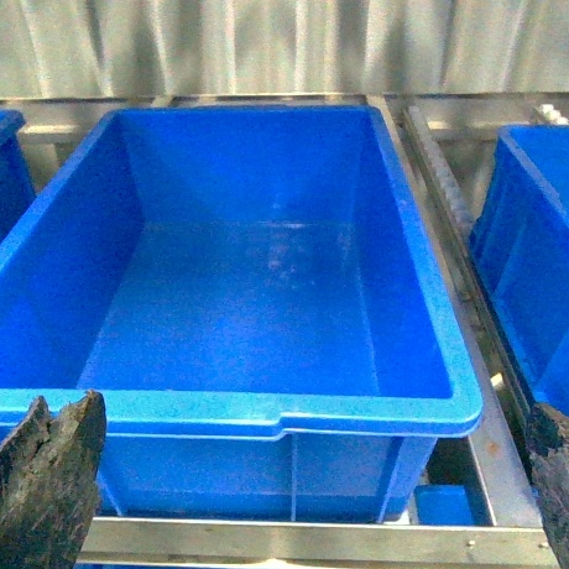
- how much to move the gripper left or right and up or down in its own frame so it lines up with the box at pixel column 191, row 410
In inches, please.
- Left 2.2 in / down 4.7 in.
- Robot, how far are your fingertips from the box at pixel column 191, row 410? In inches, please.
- Approximately 7.4 in.
